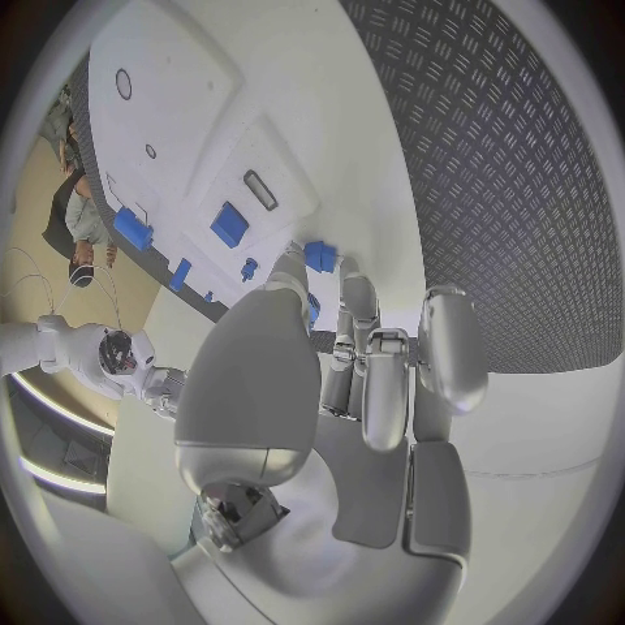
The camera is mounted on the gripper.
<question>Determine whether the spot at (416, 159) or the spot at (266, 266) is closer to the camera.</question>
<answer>The spot at (416, 159).</answer>
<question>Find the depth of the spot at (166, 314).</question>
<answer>107.5 centimetres.</answer>
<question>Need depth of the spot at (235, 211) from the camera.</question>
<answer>11.1 centimetres.</answer>
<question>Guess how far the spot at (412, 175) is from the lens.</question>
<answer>7.1 centimetres.</answer>
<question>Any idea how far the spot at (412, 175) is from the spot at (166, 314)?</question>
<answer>157.3 centimetres.</answer>
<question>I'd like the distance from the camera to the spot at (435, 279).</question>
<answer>11.5 centimetres.</answer>
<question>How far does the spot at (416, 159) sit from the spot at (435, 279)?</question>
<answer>7.7 centimetres.</answer>
